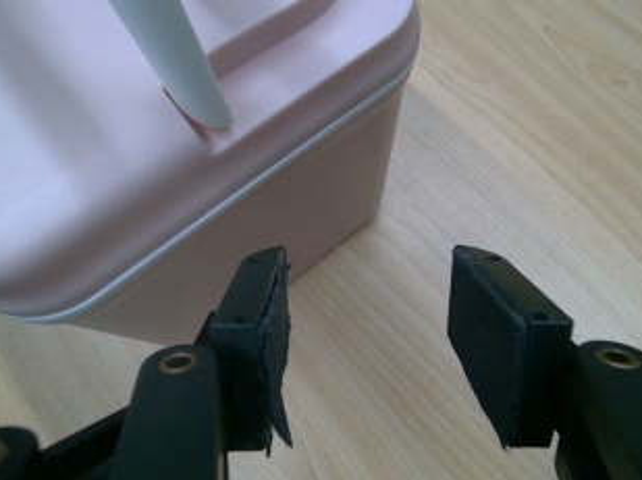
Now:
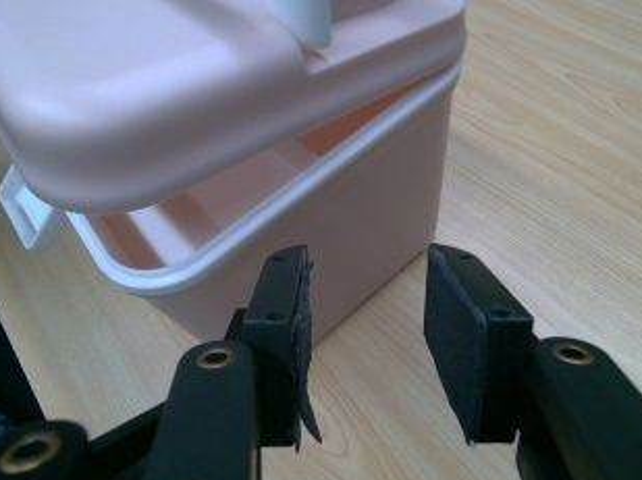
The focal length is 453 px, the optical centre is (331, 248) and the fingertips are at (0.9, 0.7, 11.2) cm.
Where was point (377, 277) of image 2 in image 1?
[315, 252]
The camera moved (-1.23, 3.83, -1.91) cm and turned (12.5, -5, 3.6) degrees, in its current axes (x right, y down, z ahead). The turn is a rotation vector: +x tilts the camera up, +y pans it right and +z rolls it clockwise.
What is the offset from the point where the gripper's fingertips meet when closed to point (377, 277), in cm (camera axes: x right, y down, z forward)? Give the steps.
In image 1: (315, 252)
Lens distortion: small
With the camera's turn undone = (315, 252) rotated by (-12.5, 5, -3.6) degrees = (358, 352)
Parallax in y = 352 - 277 = 75 px
Pixels from centre = 352 - 248 = 104 px
Depth = (focal length × move down - pixels from centre × move ahead) / parallax = (453 × 3.83 - 104 × (-1.91)) / 75 = (1734.99 - (-198.64)) / 75 = 1933.63 / 75 = 25.8 cm
Right of the camera = (x - centre x) × depth / focal length = (377 - 331) × 25.8 / 453 = 2.6 cm
Down from the camera = (y - centre y) × depth / focal length = (277 - 248) × 25.8 / 453 = 1.7 cm
Offset = (right, down, depth) - fingertips = (2.6, 1.7, 25.8) - (0.9, 0.7, 11.2) = (1.7, 1.0, 14.6) cm
Between the fingers? no
